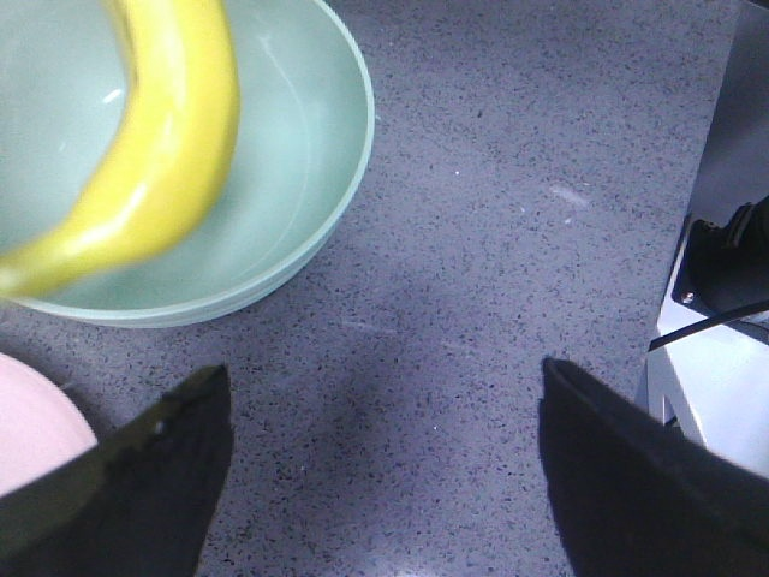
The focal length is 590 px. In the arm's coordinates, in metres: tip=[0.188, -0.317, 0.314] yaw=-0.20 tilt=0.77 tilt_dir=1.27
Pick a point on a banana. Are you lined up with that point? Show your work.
Banana: at (156, 183)
Where the gripper would land if it went straight down: (329, 487)
Error right in the picture: about -0.068 m
Error up in the picture: about 0.084 m
Picture right, in the arm's axes = (cos(yaw), sin(yaw)) = (cos(-0.20), sin(-0.20)) = (0.980, -0.199)
Picture up, in the arm's axes = (-sin(yaw), cos(yaw)) = (0.199, 0.980)
Move = error right * picture right + error up * picture up = -0.068 * (0.980, -0.199) + 0.084 * (0.199, 0.980) = (-0.050, 0.096) m
New position = tip + move = (0.188, -0.317) + (-0.050, 0.096) = (0.138, -0.221) m
Length of the move = sqrt((-0.050)^2 + 0.096^2) = 0.108 m
Lined up (within 0.02 m)? 0.108 >= 0.02, so no
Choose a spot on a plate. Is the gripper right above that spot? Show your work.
Plate: at (43, 432)
Where the gripper would land if it went straight down: (329, 487)
Error right in the picture: about -0.133 m
Error up in the picture: about 0.020 m
Picture right, in the arm's axes = (cos(yaw), sin(yaw)) = (cos(-0.20), sin(-0.20)) = (0.980, -0.199)
Picture up, in the arm's axes = (-sin(yaw), cos(yaw)) = (0.199, 0.980)
Move = error right * picture right + error up * picture up = -0.133 * (0.980, -0.199) + 0.020 * (0.199, 0.980) = (-0.126, 0.046) m
New position = tip + move = (0.188, -0.317) + (-0.126, 0.046) = (0.062, -0.271) m
Length of the move = sqrt((-0.126)^2 + 0.046^2) = 0.134 m
Lined up (within 0.02 m)? 0.134 >= 0.02, so no
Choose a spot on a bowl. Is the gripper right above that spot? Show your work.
Bowl: at (305, 131)
Where the gripper would land if it went straight down: (329, 487)
Error right in the picture: about -0.025 m
Error up in the picture: about 0.181 m
Picture right, in the arm's axes = (cos(yaw), sin(yaw)) = (cos(-0.20), sin(-0.20)) = (0.980, -0.199)
Picture up, in the arm's axes = (-sin(yaw), cos(yaw)) = (0.199, 0.980)
Move = error right * picture right + error up * picture up = -0.025 * (0.980, -0.199) + 0.181 * (0.199, 0.980) = (0.012, 0.182) m
New position = tip + move = (0.188, -0.317) + (0.012, 0.182) = (0.200, -0.135) m
Length of the move = sqrt(0.012^2 + 0.182^2) = 0.182 m
Lined up (within 0.02 m)? 0.182 >= 0.02, so no
